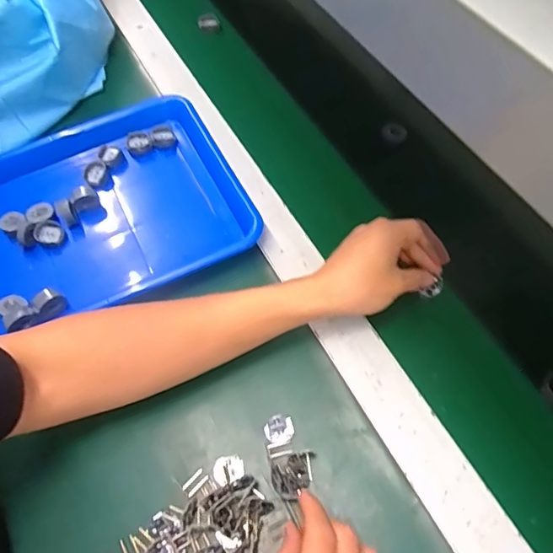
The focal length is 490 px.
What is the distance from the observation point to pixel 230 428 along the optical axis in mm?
416

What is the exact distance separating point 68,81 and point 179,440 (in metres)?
0.46

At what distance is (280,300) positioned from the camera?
401 mm

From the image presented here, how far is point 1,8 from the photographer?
54.9 centimetres

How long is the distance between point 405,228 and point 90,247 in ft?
1.10

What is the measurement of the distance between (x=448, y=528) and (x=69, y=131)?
1.832ft

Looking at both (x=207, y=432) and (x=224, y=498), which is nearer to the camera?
(x=224, y=498)

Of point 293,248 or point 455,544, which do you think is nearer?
point 455,544

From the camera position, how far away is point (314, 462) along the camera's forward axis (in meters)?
0.40

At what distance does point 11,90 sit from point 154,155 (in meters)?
0.18

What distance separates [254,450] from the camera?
0.41 metres

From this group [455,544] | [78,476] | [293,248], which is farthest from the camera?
[293,248]

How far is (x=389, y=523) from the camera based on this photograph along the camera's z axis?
374mm

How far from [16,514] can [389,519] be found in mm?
290

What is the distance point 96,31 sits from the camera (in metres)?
0.65

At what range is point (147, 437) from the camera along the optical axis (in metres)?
0.41

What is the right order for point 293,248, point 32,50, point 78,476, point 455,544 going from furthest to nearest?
1. point 32,50
2. point 293,248
3. point 78,476
4. point 455,544

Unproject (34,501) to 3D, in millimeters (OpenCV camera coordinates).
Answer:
(-191, 178, 387)

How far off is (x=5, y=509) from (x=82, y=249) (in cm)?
25.7

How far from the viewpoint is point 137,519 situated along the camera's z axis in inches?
15.01

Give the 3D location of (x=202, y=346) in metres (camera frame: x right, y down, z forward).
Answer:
(-0.059, 0.057, 0.395)

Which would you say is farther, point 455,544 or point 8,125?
point 8,125

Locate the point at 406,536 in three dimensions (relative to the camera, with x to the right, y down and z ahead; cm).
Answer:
(9.8, 19.6, 36.9)
